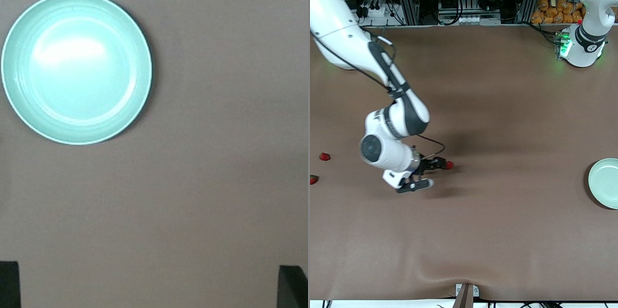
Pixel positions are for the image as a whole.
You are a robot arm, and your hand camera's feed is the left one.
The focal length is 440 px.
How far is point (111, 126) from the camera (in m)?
0.59
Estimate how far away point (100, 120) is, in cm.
59.5
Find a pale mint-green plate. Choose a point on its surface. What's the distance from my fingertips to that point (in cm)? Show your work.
Where the fingertips would meet: pixel (149, 290), depth ≈ 16.4 cm
Pale mint-green plate: pixel (76, 68), depth ≈ 59.0 cm
Forward = object depth - fingertip depth = 59.0 - 16.4 = 42.6 cm
Right of the fingertips ≈ -12.5 cm
Down from the fingertips ≈ -13.8 cm
Total distance = sqrt(forward^2 + right^2 + down^2) = sqrt(42.6^2 + (-12.5)^2 + (-13.8)^2) = 46.5 cm
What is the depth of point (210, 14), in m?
0.58
